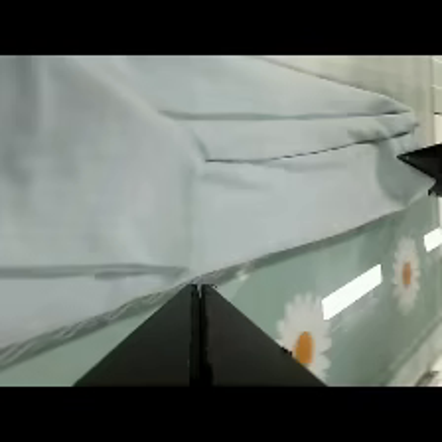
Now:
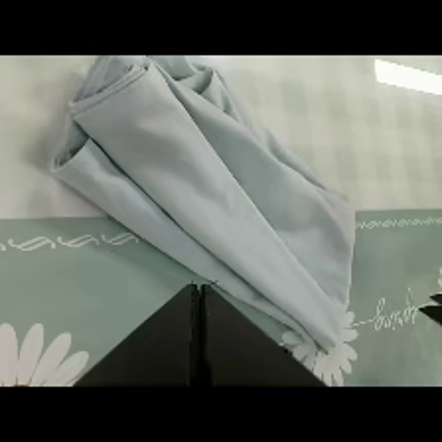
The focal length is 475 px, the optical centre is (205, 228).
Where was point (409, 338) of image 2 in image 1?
[370, 332]
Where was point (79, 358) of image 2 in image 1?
out of view
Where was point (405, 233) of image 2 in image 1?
[371, 226]
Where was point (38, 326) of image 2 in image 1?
out of view
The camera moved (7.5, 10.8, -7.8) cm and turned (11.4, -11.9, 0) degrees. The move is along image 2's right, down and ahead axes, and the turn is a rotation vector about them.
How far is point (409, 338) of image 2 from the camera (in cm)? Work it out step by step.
Same point in image 1: (370, 332)
Lens distortion: small
With the camera's turn undone = (370, 332) rotated by (-11.4, 11.9, 0) degrees = (509, 455)
Shift in y = 455 - 338 = 117 px
Pixels from centre = 455 - 228 = 227 px
Depth = (focal length * move down - pixels from centre * move ahead) / shift = (475 * 10.8 - 227 * (-7.8)) / 117 = (5130 - (-1770.6)) / 117 = 6900.6 / 117 = 59.0 cm
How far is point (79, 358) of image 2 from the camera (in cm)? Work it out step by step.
Same point in image 1: out of view, so can't triangulate
Estimated depth: about 33.8 cm
